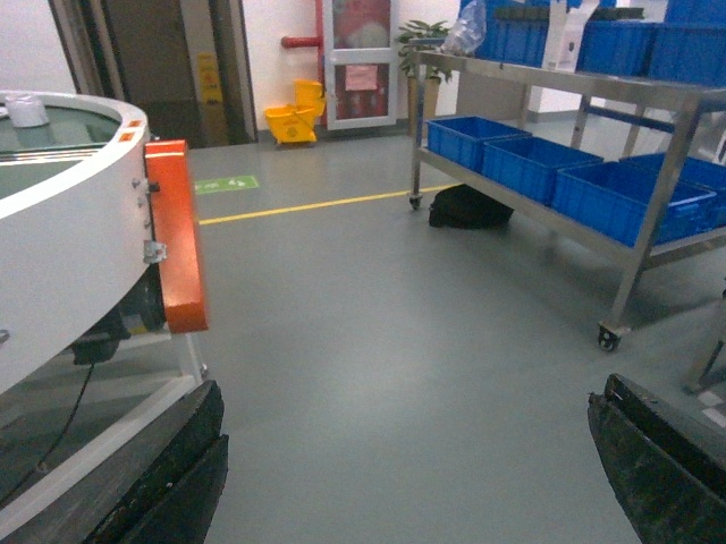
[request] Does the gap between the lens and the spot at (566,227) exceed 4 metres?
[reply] nope
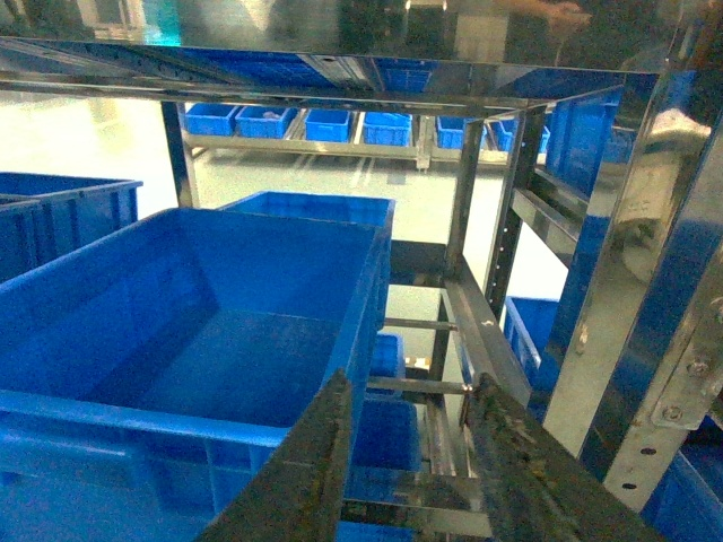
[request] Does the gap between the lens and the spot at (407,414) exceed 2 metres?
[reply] nope
